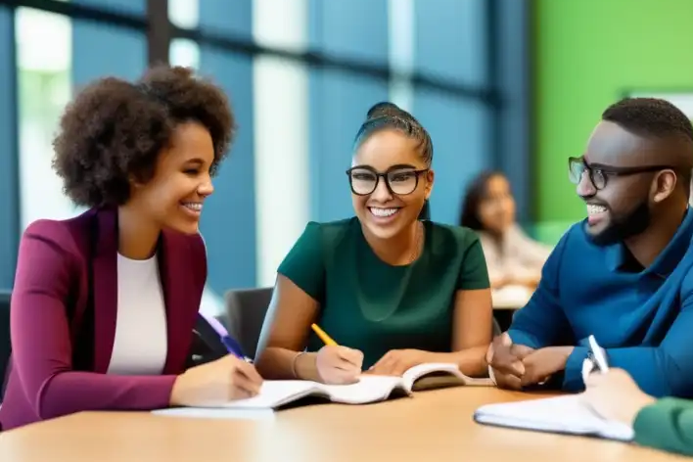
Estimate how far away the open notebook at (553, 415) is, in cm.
233.8
